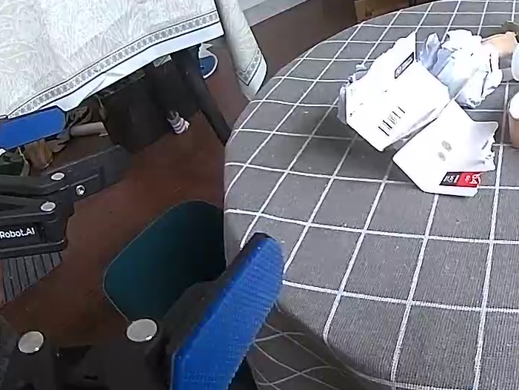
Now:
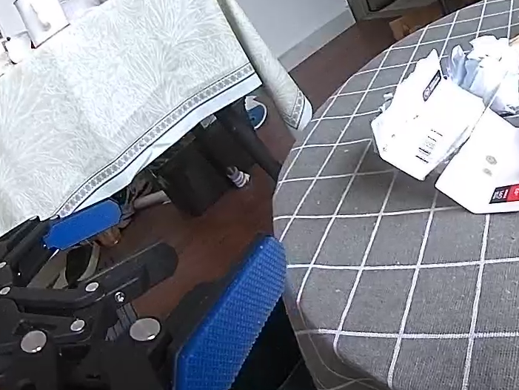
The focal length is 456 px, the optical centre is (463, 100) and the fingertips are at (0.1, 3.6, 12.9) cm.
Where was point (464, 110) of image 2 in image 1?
[431, 94]
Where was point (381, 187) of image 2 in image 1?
[336, 152]
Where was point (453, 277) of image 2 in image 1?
[397, 246]
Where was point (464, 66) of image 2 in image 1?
[436, 54]
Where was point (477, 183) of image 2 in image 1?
[430, 164]
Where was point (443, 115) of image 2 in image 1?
[410, 95]
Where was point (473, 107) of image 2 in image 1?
[440, 94]
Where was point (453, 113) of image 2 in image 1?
[420, 95]
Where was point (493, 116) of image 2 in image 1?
[455, 106]
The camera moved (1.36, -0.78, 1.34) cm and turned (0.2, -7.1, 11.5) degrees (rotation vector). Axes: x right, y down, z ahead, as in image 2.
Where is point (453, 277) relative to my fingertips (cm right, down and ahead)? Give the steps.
Match in image 1: (397, 246)
Lens distortion: small
With the camera's turn undone = (397, 246) rotated by (-0.2, 7.1, -11.5) degrees = (484, 251)
Disparity in x = 484 - 453 = 31 px
Pixels from centre = 484 - 463 = 21 px
Depth = (focal length * move right - pixels from centre * move ahead) / disparity = (456 * 1.36 - 21 * 1.34) / 31 = (620.16 - 28.14) / 31 = 592.02 / 31 = 19.1 cm
Right of the camera ≈ -0.4 cm
Down from the camera ≈ 7.8 cm
From the fingertips = (right, down, depth) - fingertips = (-0.4, 7.8, 19.1) - (0.1, 3.6, 12.9) = (-0.5, 4.2, 6.2) cm
If I closed now, would that point be between the fingertips? no
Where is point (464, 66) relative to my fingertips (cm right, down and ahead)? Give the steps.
Match in image 1: (436, 54)
Lens distortion: small
With the camera's turn undone = (436, 54) rotated by (-0.2, 7.1, -11.5) degrees = (484, 56)
Disparity in x = 484 - 464 = 20 px
Pixels from centre = 484 - 463 = 21 px
Depth = (focal length * move right - pixels from centre * move ahead) / disparity = (456 * 1.36 - 21 * 1.34) / 20 = (620.16 - 28.14) / 20 = 592.02 / 20 = 29.6 cm
Right of the camera = (x - centre x) * depth / focal length = (464 - 463) * 29.6 / 456 = 0.1 cm
Down from the camera = (y - centre y) * depth / focal length = (66 - 100) * 29.6 / 456 = -2.2 cm
From the fingertips = (right, down, depth) - fingertips = (0.1, -2.2, 29.6) - (0.1, 3.6, 12.9) = (0.0, -5.8, 16.7) cm
If I closed now, would that point be between the fingertips? no
